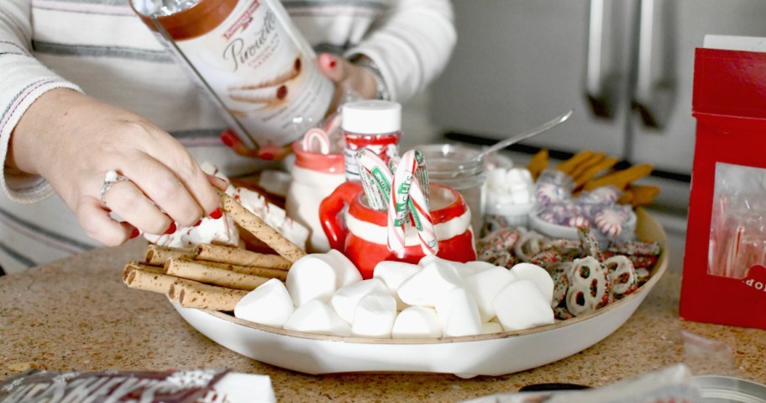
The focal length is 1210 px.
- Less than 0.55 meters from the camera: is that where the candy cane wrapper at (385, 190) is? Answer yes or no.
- no
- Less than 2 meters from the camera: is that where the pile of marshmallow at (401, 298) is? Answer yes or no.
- yes
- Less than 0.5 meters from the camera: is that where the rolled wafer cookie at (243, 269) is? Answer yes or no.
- no
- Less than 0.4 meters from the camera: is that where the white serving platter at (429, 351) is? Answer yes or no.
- no
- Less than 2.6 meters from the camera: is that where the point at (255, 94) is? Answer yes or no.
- yes
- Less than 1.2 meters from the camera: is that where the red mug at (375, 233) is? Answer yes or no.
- yes
